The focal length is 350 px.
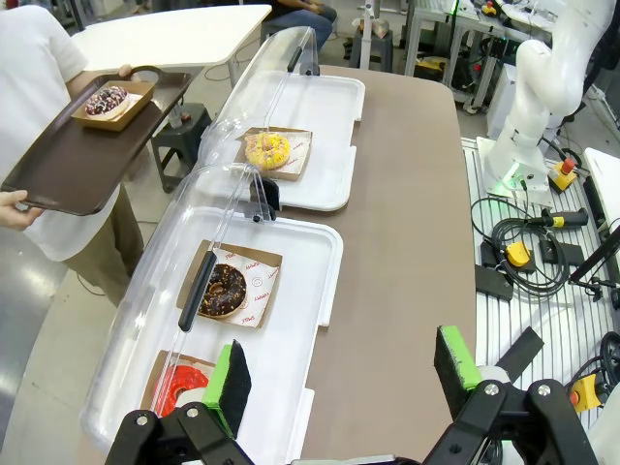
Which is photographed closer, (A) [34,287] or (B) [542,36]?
(A) [34,287]

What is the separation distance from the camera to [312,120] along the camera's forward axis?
80.4 cm

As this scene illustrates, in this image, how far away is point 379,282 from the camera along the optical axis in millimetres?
580

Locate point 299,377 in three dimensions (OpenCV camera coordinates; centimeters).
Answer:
(-1.2, 20.7, 49.0)

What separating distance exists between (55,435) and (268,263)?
4.810 ft

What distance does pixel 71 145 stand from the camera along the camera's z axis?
0.541 metres

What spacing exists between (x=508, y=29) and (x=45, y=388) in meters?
3.259

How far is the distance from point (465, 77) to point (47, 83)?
2.556 meters

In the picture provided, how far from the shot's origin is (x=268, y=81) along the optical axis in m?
0.621

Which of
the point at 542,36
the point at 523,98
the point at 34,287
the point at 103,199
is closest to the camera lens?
the point at 103,199

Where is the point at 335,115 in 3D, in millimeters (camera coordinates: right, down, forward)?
(66, -292, 814)

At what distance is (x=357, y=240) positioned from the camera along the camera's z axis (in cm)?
62.7

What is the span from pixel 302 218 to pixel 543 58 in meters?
0.663

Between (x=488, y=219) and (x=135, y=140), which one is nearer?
(x=135, y=140)

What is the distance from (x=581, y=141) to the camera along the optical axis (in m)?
2.159

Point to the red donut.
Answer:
(185,387)

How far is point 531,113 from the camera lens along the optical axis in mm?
707

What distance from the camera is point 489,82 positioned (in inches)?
82.83
